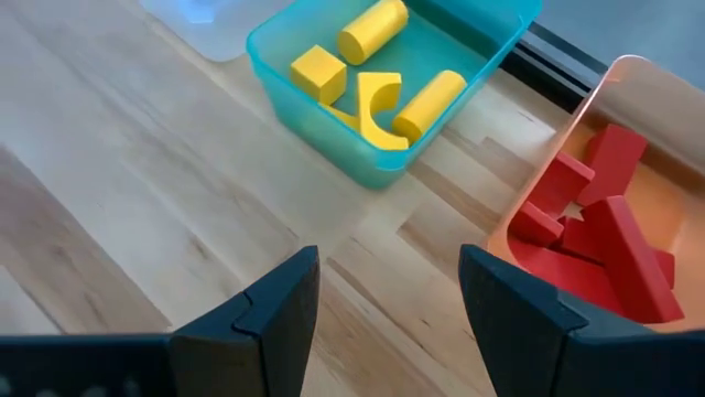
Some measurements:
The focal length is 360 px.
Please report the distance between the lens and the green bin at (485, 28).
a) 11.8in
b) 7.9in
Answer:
a) 11.8in
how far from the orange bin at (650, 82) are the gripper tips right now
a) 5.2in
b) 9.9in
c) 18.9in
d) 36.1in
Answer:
b) 9.9in
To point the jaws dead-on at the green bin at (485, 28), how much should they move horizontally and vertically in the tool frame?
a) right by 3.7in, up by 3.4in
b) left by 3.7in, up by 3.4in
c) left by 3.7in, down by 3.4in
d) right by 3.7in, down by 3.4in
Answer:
a) right by 3.7in, up by 3.4in
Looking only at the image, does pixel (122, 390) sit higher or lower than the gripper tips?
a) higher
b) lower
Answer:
b) lower
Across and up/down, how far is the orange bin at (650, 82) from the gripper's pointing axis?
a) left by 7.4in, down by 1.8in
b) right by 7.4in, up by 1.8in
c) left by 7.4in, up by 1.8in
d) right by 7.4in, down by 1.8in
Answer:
b) right by 7.4in, up by 1.8in
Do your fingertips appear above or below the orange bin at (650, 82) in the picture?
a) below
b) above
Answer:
a) below
